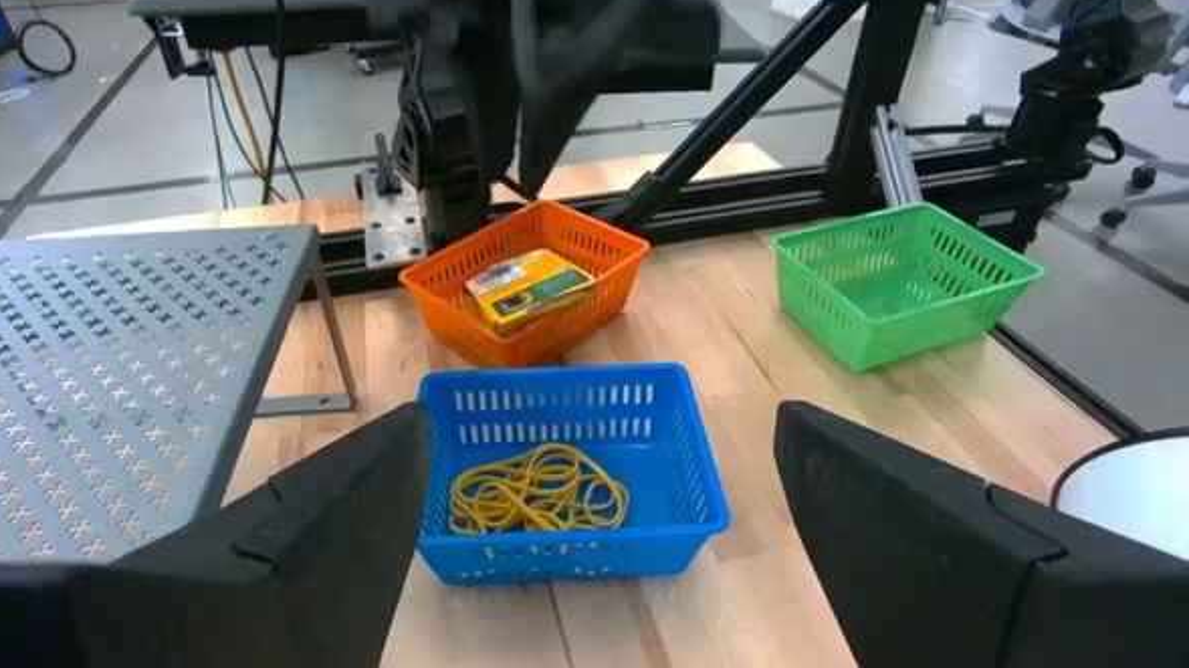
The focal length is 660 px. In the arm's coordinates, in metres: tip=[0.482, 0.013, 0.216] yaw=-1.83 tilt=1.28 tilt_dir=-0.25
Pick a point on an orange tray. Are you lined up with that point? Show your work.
Orange tray: at (439, 281)
Spot straight below the gripper: below the picture
Gap right in the picture: about -0.100 m
Gap up in the picture: about 0.320 m
Picture right, in the arm's axes = (cos(yaw), sin(yaw)) = (cos(-1.83), sin(-1.83)) = (-0.256, -0.967)
Picture up, in the arm's axes = (-sin(yaw), cos(yaw)) = (0.967, -0.256)
Move = gap right * picture right + gap up * picture up = -0.100 * (-0.256, -0.967) + 0.320 * (0.967, -0.256) = (0.335, 0.015) m
Goal = tip + move = (0.482, 0.013) + (0.335, 0.015) = (0.817, 0.028) m
Distance to move = sqrt(0.335^2 + 0.015^2) = 0.335 m
Lined up (within 0.02 m)? 0.335 >= 0.02, so no
